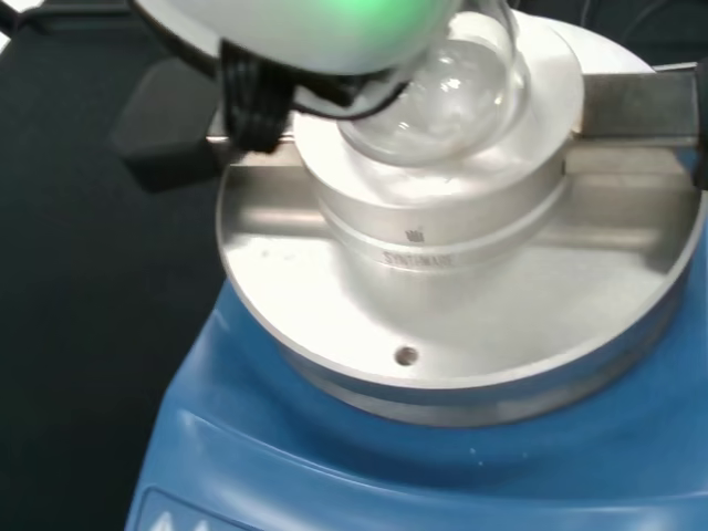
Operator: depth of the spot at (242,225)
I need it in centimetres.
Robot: It's roughly 20.6 centimetres from the lens.
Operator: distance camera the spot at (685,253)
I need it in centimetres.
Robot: The camera is 17.1 centimetres from the spot at (685,253).
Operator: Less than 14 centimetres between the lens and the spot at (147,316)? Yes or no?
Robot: No.
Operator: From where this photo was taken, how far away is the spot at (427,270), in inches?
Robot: Close to 7.2 inches.
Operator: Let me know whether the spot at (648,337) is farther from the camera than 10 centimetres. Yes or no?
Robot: Yes.
